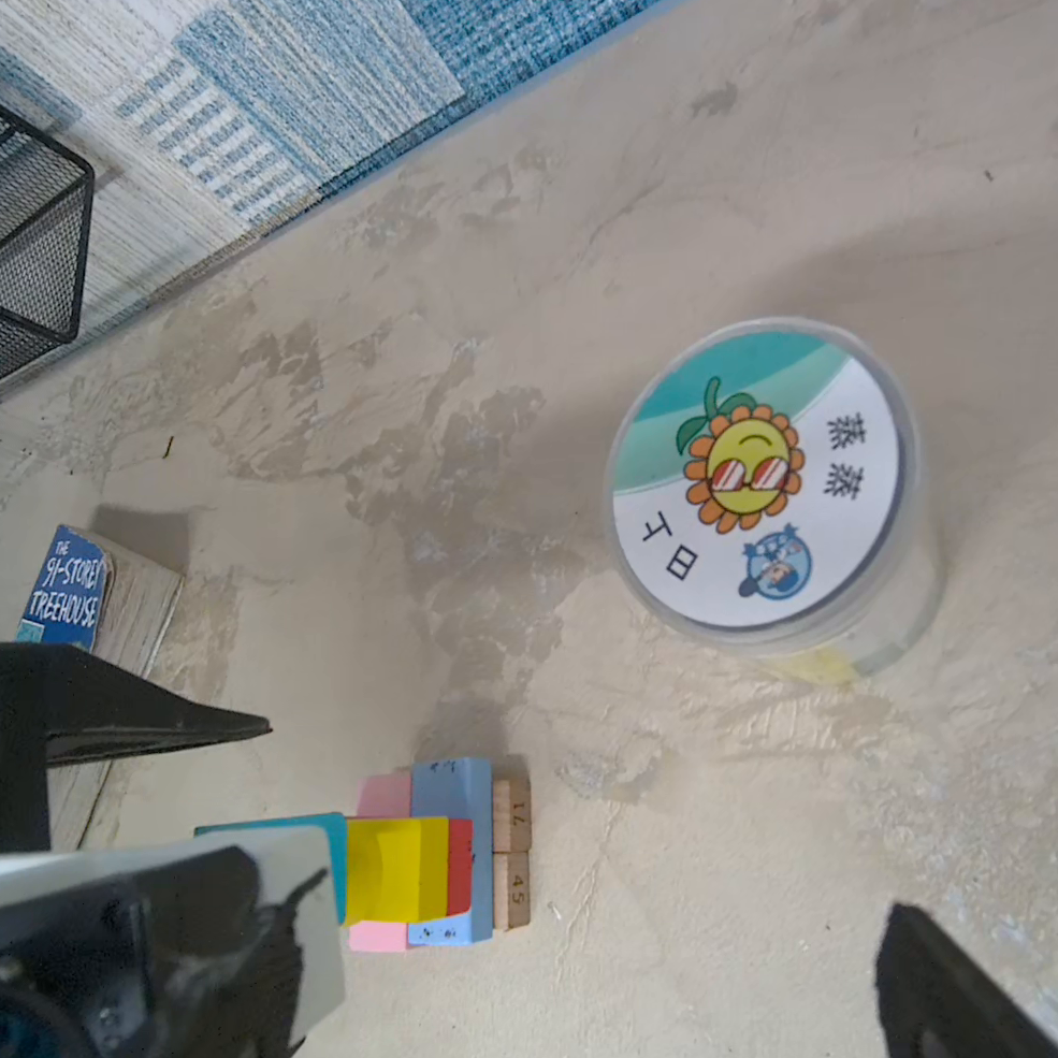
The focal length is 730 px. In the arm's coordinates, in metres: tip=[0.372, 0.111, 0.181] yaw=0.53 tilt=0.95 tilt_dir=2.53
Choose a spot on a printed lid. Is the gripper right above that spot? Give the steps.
Printed lid: at (763, 488)
Where the gripper would land: (847, 888)
Error right in the image ≈ 0.009 m (measured in the arm's xy plane; from this camera angle, the point appears left of the landing spot)
Error up in the image ≈ 0.091 m
Image right, in the arm's axes = (cos(yaw), sin(yaw)) = (cos(0.53), sin(0.53)) = (0.863, 0.506)
Image up, in the arm's axes = (-sin(yaw), cos(yaw)) = (-0.506, 0.863)
Move = error right · image right + error up · image up = 0.009 · (0.863, 0.506) + 0.091 · (-0.506, 0.863) = (-0.038, 0.083) m
New position = tip + move = (0.372, 0.111) + (-0.038, 0.083) = (0.334, 0.194) m
Length of the move = √((-0.038)² + 0.083²) = 0.091 m
Lined up (within 0.02 m)? 0.091 ≥ 0.02, so no
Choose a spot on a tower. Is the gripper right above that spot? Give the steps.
Tower: at (429, 868)
Where the gripper would land: (847, 888)
Error right in the image ≈ -0.123 m
Error up in the image ≈ 0.006 m
Image right, in the arm's axes = (cos(yaw), sin(yaw)) = (cos(0.53), sin(0.53)) = (0.863, 0.506)
Image up, in the arm's axes = (-sin(yaw), cos(yaw)) = (-0.506, 0.863)
Move = error right · image right + error up · image up = -0.123 · (0.863, 0.506) + 0.006 · (-0.506, 0.863) = (-0.109, -0.057) m
New position = tip + move = (0.372, 0.111) + (-0.109, -0.057) = (0.263, 0.054) m
Length of the move = √((-0.109)² + (-0.057)²) = 0.123 m
Lined up (within 0.02 m)? 0.123 ≥ 0.02, so no
